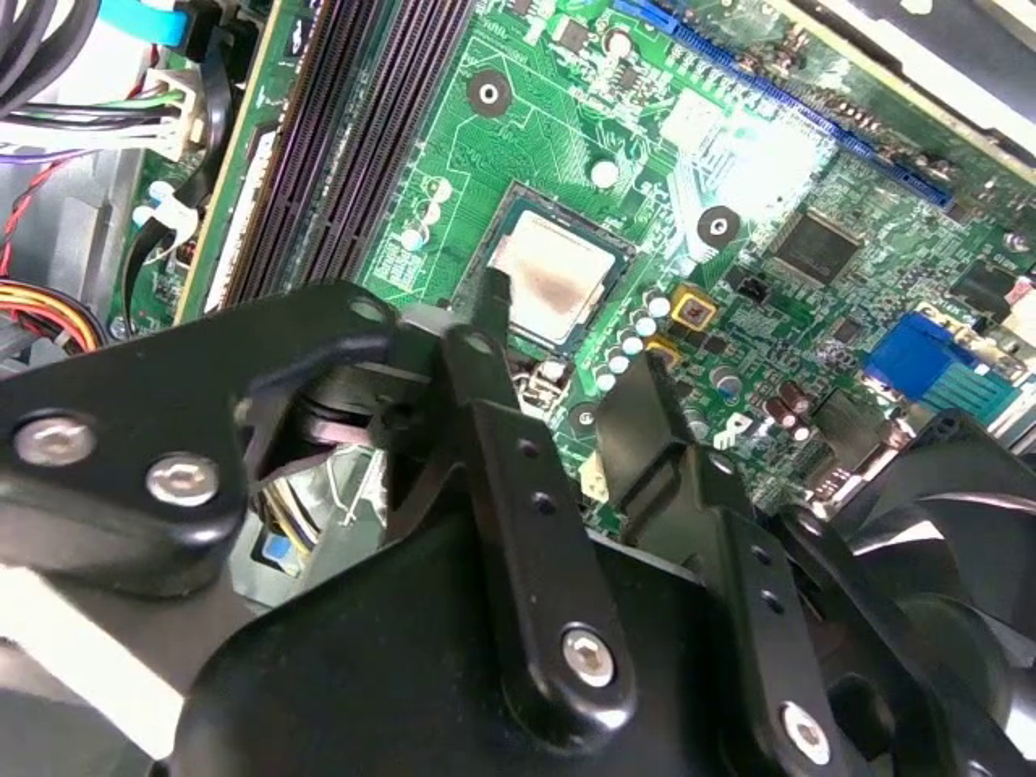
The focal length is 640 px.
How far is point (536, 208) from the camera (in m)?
0.184
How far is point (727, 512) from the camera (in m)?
0.102
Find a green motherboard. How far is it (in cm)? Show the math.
Pixel: (732, 243)
Opposite edges: (437, 94), (860, 358)
Size in the image = √((860 − 437)² + (358 − 94)²) = 499 px
Real size ≈ 15.3 cm
Distance from the camera = focal length × real size ÷ size in the image = 640 × 15.3 ÷ 499 = 19.6 cm
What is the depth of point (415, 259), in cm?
19.6
